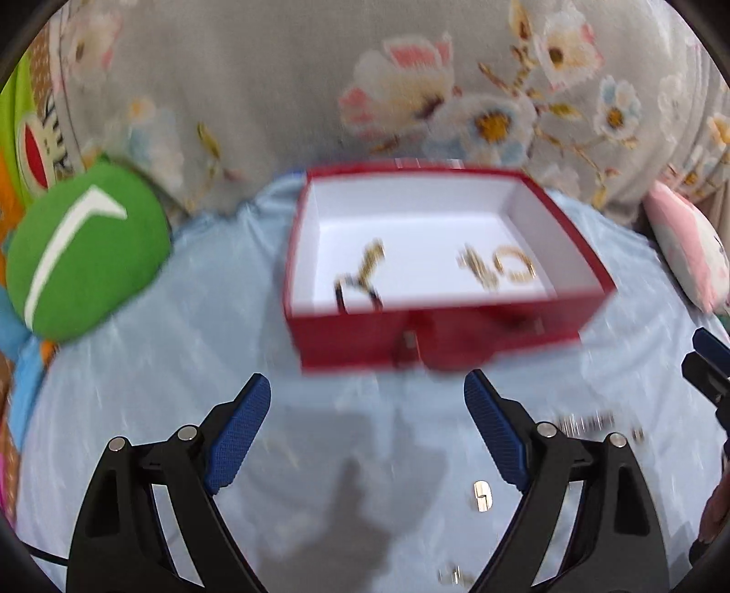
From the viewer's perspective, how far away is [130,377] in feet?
0.783

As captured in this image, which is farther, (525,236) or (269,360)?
(525,236)

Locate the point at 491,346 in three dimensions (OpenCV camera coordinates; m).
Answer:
(0.121, 0.049, 0.248)

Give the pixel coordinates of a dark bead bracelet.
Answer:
(356, 294)

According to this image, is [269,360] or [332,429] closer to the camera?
[332,429]

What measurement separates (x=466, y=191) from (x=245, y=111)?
14.18 inches

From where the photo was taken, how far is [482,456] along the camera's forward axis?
0.627ft

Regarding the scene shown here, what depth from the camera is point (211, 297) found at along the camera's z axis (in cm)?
32.5

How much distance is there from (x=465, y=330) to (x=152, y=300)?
1.315ft

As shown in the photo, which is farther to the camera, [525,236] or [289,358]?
[525,236]

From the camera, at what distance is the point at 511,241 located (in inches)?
15.02

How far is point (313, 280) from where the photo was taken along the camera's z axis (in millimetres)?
328

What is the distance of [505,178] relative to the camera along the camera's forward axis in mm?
364

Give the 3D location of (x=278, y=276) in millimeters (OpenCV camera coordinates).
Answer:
(-110, -25, 346)

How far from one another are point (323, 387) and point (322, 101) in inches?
15.21

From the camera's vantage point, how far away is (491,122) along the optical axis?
1.234 ft

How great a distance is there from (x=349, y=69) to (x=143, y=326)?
45.7 centimetres

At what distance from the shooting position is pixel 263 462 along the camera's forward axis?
0.192 m
